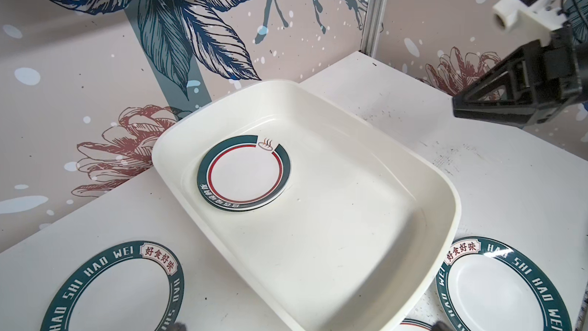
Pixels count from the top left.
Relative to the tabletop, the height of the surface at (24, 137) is 13.0 cm.
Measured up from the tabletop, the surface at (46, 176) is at 6.6 cm.
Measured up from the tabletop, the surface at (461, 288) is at 0.0 cm.
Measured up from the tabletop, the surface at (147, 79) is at 13.8 cm.
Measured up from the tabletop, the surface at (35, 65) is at 20.5 cm.
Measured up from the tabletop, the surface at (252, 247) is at 0.0 cm.
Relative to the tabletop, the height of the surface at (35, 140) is 12.1 cm.
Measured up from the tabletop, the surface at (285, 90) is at 7.5 cm.
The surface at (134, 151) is 3.3 cm above the tabletop.
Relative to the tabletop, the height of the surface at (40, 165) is 8.5 cm.
